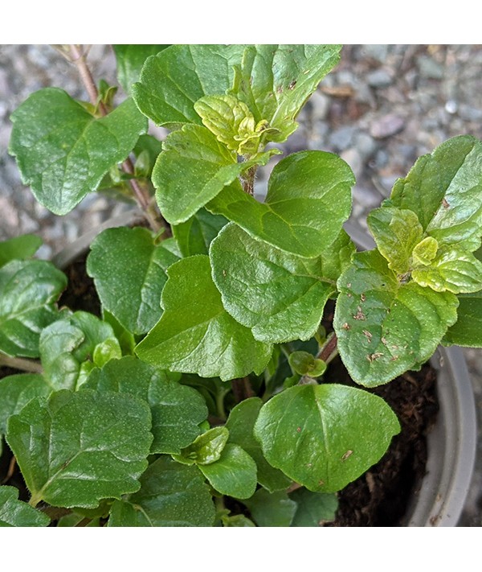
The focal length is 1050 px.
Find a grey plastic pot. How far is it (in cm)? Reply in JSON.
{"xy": [444, 433], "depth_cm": 30.6}
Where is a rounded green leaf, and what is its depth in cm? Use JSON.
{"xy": [325, 433], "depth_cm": 25.5}
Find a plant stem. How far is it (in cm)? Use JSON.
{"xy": [128, 162], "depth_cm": 29.1}
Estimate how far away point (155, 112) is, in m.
0.241
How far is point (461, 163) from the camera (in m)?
0.238
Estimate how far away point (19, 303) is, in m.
0.307
